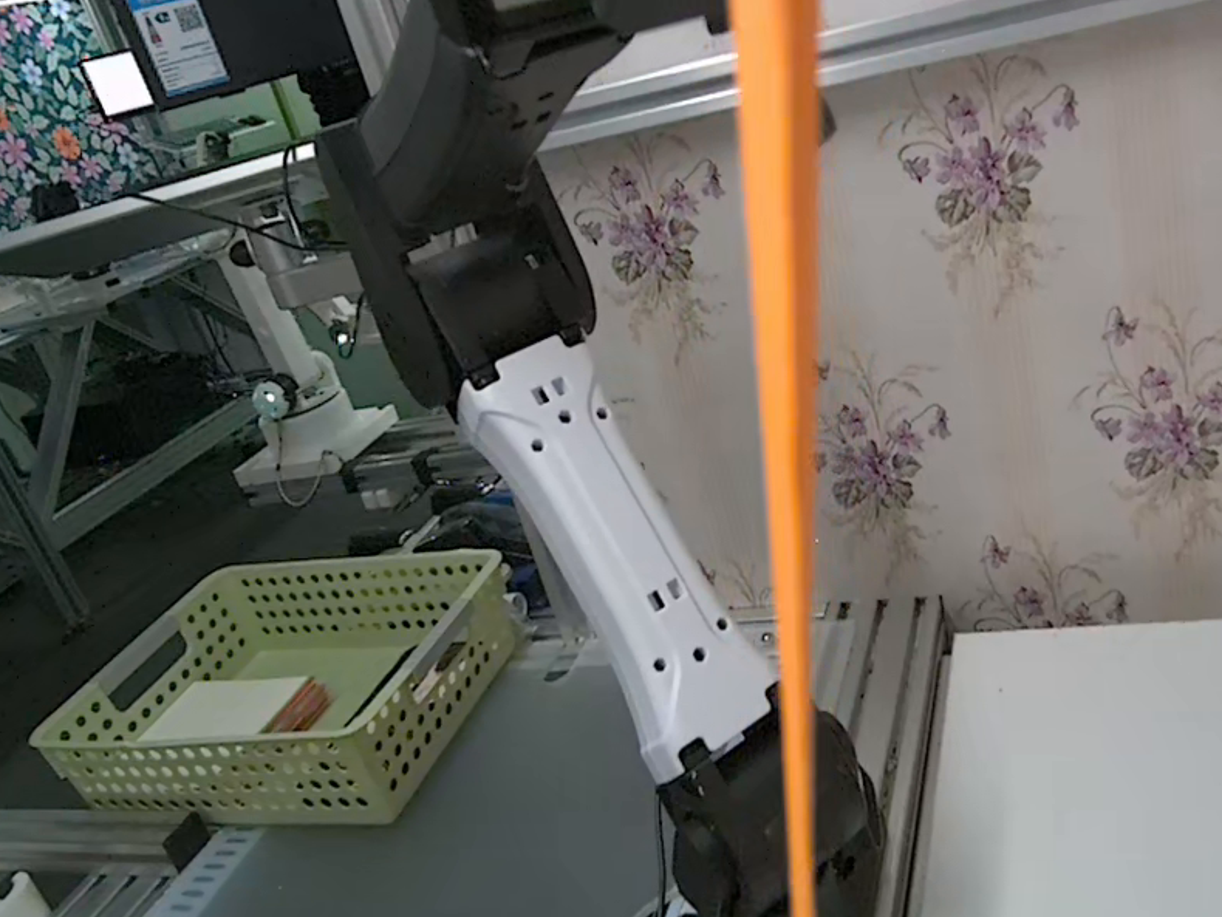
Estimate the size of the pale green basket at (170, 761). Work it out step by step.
True size ≈ 32.1 cm
Edges: (70, 698), (492, 685)
Apparent size = √((492 − 70)² + (698 − 685)²) = 422 px
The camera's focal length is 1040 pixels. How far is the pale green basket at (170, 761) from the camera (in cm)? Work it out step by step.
Distance from the camera = focal length × true size / apparent size = 1040 × 32.1 / 422 = 79.1 cm
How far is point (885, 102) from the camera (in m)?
0.669
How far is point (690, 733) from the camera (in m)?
0.455
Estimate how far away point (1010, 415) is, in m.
0.737
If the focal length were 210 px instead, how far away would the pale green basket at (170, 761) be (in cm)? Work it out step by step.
Distance from the camera = focal length × true size / apparent size = 210 × 32.1 / 422 = 16.0 cm
